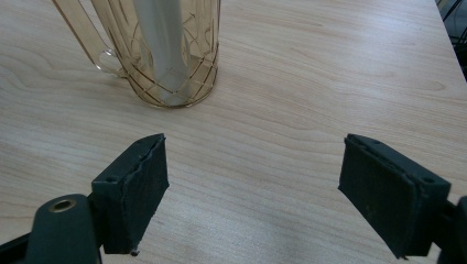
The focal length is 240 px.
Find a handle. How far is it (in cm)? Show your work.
Position in the image: (73, 13)
Edge pixels: (80, 44), (97, 32)
Size in the image = √((97 - 80)² + (44 - 32)²) = 21 px
Actual size ≈ 1.5 cm
Distance from the camera = focal length · actual size / size in the image = 240 · 1.5 / 21 = 17.1 cm
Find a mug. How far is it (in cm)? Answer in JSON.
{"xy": [162, 31], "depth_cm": 13.7}
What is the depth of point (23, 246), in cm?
5.7
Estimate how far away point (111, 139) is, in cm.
16.4
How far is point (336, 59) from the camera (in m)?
0.228
